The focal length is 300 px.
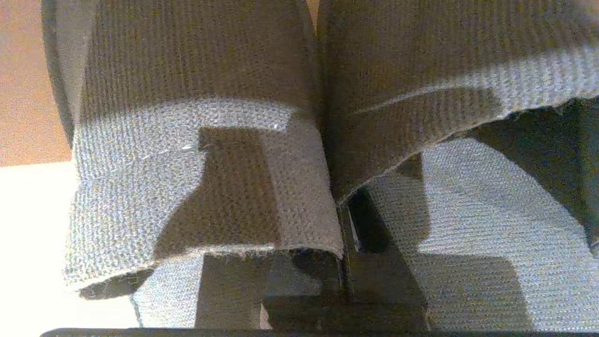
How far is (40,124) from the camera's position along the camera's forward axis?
13.7 centimetres

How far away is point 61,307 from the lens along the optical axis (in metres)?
0.178

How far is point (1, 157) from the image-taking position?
0.131 meters

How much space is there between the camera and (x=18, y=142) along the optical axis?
134 millimetres

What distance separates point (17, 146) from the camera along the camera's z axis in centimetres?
13.3

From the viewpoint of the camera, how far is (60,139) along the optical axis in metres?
0.136

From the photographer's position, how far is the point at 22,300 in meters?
0.176

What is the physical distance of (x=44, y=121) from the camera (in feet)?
0.451

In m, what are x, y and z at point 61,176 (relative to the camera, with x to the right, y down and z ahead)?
(-0.107, 0.003, 0.132)
